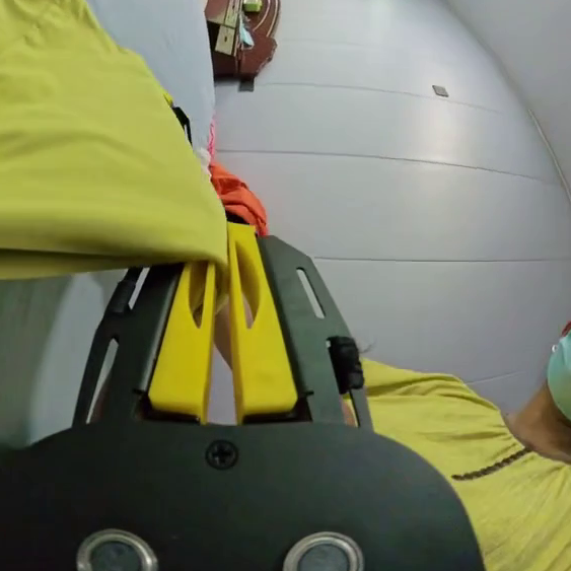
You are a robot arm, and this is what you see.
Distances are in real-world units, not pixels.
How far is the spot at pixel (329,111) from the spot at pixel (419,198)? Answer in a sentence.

The straight-line distance between the spot at pixel (329,111) and the spot at pixel (419,198) is 0.92 metres.

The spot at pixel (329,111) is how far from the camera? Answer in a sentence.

Measured from the camera, the spot at pixel (329,111) is 1.90 metres away.

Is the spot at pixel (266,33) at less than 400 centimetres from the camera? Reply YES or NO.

YES

